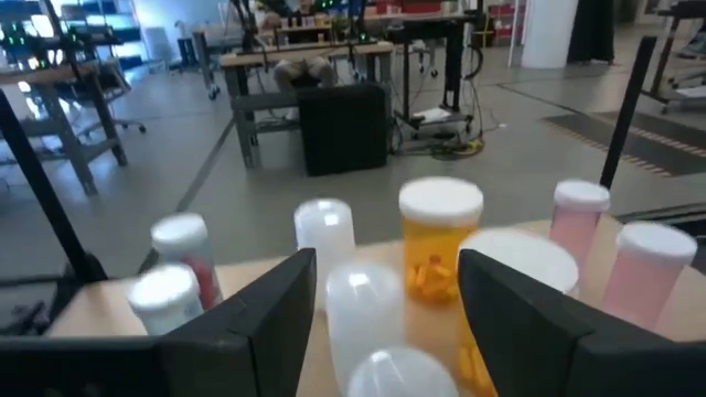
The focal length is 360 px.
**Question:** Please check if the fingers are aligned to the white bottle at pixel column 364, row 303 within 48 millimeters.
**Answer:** Yes

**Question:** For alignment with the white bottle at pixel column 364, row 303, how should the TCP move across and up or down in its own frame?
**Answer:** 7 millimeters left, 30 millimeters down.

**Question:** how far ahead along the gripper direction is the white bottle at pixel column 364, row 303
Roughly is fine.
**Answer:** 21 millimeters forward.

